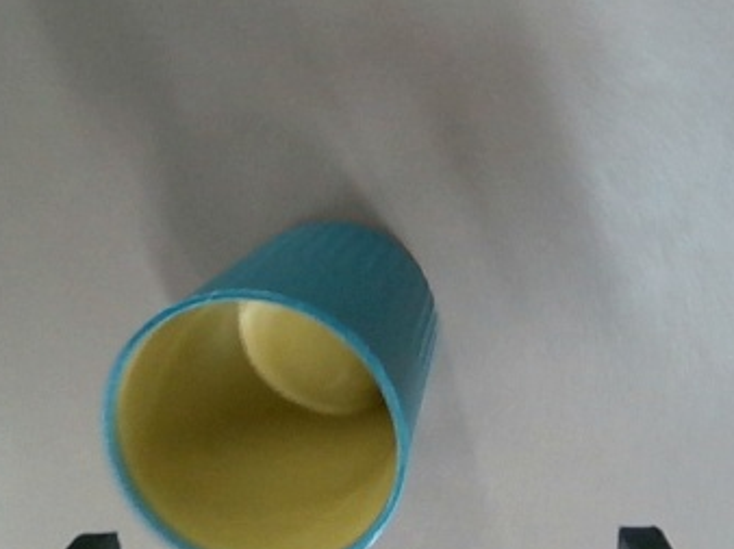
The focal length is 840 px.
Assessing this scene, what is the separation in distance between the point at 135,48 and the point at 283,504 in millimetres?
163

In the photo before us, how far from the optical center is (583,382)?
0.295 metres

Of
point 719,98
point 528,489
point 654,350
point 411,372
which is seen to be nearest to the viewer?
point 411,372

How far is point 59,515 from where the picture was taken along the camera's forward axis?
1.161 ft

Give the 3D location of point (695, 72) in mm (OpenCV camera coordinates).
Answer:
(106, -65, 261)

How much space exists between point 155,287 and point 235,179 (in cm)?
5.3

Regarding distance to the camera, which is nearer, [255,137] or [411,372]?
[411,372]

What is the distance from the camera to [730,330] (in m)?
0.280

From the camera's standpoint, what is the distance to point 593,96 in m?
0.269

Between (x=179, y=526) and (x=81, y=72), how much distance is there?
163 millimetres

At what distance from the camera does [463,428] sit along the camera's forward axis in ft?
1.013

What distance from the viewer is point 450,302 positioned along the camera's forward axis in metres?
0.297

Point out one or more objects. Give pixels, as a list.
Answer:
- cup [378,300]

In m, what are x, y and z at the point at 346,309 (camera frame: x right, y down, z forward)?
(-0.005, 0.009, 0.217)

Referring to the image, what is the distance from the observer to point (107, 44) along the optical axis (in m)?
0.298

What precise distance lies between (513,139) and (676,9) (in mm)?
66

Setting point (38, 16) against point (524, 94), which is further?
point (38, 16)

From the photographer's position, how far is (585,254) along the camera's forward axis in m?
0.283
